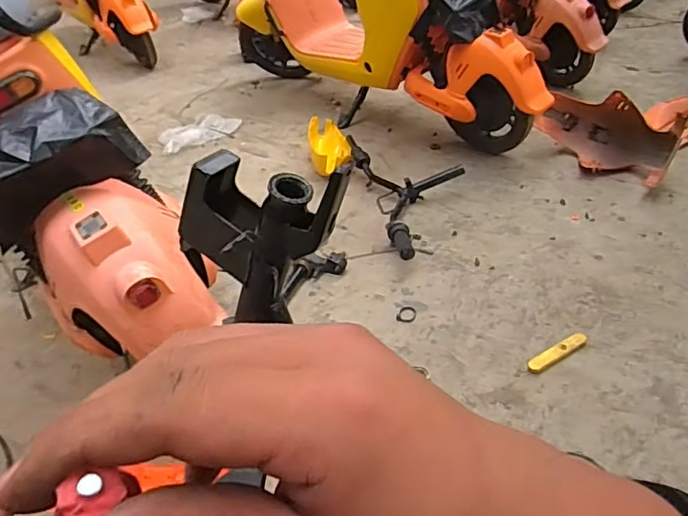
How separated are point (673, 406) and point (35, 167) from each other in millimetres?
1080

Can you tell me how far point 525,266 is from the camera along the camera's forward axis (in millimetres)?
1243

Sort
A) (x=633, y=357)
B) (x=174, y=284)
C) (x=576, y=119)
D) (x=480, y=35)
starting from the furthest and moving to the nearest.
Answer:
(x=576, y=119), (x=480, y=35), (x=633, y=357), (x=174, y=284)

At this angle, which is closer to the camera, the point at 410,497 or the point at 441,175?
the point at 410,497

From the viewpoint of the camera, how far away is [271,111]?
85.55 inches

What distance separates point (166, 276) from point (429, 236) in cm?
75.8

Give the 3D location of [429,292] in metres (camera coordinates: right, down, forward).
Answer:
(0.196, 0.077, 1.209)

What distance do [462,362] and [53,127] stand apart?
0.784 meters

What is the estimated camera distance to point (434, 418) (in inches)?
5.74

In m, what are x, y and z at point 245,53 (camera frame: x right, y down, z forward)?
(-0.470, -1.001, 2.632)

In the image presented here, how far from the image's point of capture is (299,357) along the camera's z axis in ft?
0.489

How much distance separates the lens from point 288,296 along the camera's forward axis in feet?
4.050

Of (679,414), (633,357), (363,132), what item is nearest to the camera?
(679,414)

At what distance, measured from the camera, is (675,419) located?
0.888 metres

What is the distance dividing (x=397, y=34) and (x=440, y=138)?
1.273 ft

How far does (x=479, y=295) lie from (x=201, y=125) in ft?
4.411

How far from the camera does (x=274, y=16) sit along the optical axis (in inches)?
79.75

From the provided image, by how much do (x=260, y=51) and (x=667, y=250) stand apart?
2.000 meters

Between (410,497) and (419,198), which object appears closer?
(410,497)

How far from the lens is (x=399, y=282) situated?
1249mm

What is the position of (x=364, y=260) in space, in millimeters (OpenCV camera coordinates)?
(56, 4, 1319)

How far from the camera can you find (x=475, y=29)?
56.46 inches

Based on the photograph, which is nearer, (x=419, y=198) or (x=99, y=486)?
(x=99, y=486)
